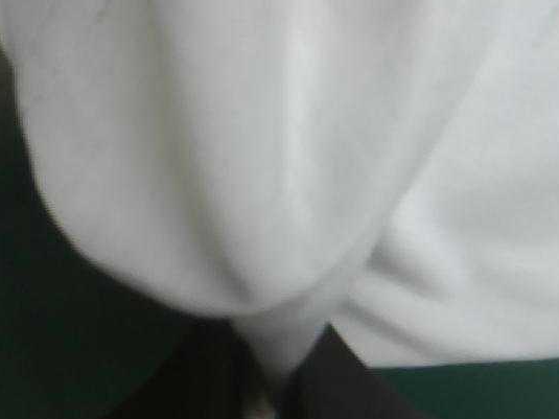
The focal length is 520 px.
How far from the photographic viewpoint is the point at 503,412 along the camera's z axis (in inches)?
6.07

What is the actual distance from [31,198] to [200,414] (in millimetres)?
59

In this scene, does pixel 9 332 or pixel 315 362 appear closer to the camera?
pixel 315 362

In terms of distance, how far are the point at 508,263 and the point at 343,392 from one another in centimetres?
6.3

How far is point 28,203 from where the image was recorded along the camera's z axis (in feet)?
0.339

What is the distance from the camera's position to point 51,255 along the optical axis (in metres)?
0.111

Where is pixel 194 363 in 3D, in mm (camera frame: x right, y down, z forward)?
(-13, 24, 83)

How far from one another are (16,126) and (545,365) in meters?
0.140

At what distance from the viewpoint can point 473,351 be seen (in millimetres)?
129

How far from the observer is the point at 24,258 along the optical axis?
0.111 meters

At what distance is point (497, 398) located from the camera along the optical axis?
5.92 inches

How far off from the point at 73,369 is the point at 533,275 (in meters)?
0.113

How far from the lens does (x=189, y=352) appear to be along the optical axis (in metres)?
0.086

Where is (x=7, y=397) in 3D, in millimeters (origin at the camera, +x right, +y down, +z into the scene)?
(-70, 49, 135)

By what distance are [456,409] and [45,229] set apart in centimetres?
11.9

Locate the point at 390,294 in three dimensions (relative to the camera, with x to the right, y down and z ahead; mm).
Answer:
(25, 19, 120)

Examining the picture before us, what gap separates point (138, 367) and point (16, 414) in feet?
0.123

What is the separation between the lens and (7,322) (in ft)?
0.397

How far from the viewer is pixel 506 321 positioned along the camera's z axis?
0.419 ft

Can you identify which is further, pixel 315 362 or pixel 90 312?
pixel 90 312

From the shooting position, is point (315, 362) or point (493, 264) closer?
point (315, 362)
